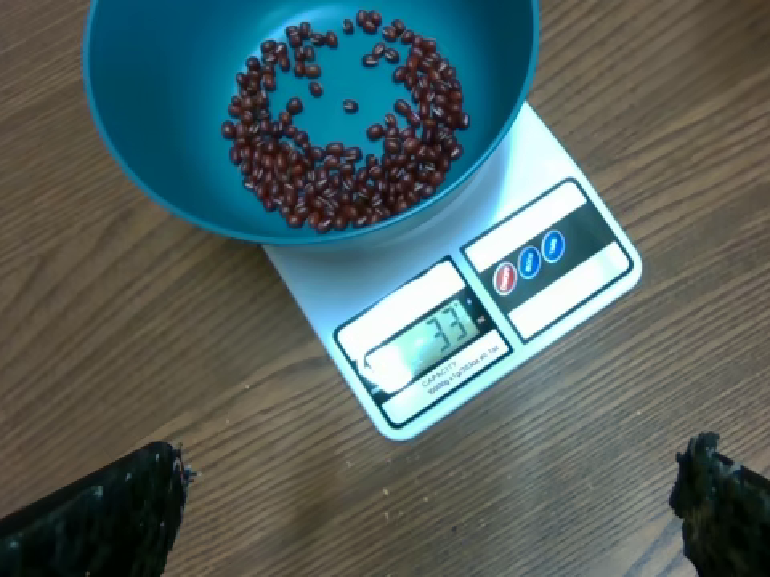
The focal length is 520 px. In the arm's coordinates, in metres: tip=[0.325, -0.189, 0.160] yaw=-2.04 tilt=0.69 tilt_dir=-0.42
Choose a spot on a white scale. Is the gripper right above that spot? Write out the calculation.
White scale: at (438, 298)
Spot straight below the gripper: (449, 437)
Error right in the image ≈ -0.005 m
Error up in the image ≈ 0.065 m
Image right, in the arm's axes = (cos(yaw), sin(yaw)) = (cos(-2.04), sin(-2.04)) = (-0.452, -0.892)
Image up, in the arm's axes = (-sin(yaw), cos(yaw)) = (0.892, -0.452)
Move = error right · image right + error up · image up = -0.005 · (-0.452, -0.892) + 0.065 · (0.892, -0.452) = (0.060, -0.025) m
Target = tip + move = (0.325, -0.189) + (0.060, -0.025) = (0.385, -0.214) m
Length of the move = √(0.060² + (-0.025)²) = 0.065 m
Lined up (within 0.02 m)? 0.065 ≥ 0.02, so no
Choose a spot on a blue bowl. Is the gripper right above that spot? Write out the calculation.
Blue bowl: at (167, 48)
Spot straight below the gripper: (449, 437)
Error right in the image ≈ -0.119 m
Error up in the image ≈ 0.163 m
Image right, in the arm's axes = (cos(yaw), sin(yaw)) = (cos(-2.04), sin(-2.04)) = (-0.452, -0.892)
Image up, in the arm's axes = (-sin(yaw), cos(yaw)) = (0.892, -0.452)
Move = error right · image right + error up · image up = -0.119 · (-0.452, -0.892) + 0.163 · (0.892, -0.452) = (0.199, 0.032) m
Target = tip + move = (0.325, -0.189) + (0.199, 0.032) = (0.524, -0.157) m
Length of the move = √(0.199² + 0.032²) = 0.202 m
Lined up (within 0.02 m)? 0.202 ≥ 0.02, so no
